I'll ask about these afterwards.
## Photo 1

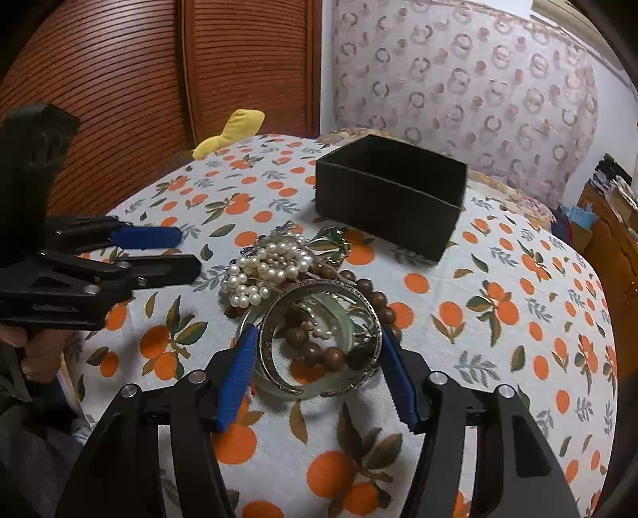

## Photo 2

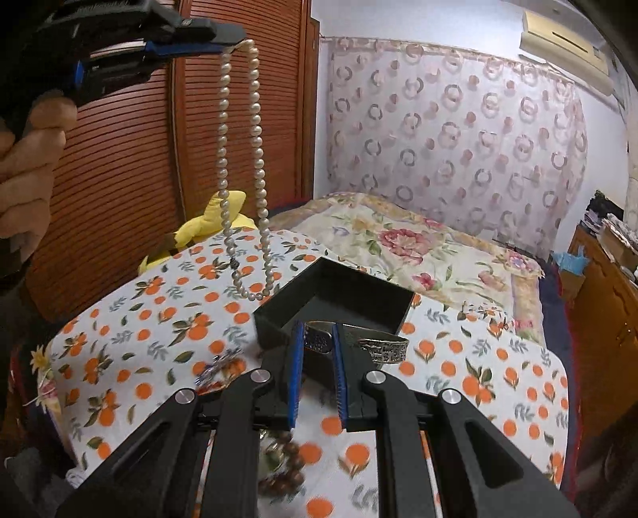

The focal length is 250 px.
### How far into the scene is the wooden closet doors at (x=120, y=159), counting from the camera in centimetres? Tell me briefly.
Approximately 54.3 centimetres.

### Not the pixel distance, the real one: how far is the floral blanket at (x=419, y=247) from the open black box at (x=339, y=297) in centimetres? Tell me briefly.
86.4 centimetres or so.

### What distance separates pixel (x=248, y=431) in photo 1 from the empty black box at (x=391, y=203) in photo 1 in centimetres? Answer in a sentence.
It comes to 18.7 centimetres.

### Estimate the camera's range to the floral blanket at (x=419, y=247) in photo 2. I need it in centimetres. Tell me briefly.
Around 105.7 centimetres.

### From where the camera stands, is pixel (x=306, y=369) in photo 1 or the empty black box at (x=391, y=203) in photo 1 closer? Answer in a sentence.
Pixel (x=306, y=369) in photo 1 sits closer.

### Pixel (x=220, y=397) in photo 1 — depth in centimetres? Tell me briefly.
Close to 6.7 centimetres.

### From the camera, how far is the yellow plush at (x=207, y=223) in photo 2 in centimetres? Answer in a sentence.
It's roughly 60.9 centimetres from the lens.

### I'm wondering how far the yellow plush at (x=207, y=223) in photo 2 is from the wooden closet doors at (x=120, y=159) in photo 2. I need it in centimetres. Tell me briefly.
Just about 42.2 centimetres.

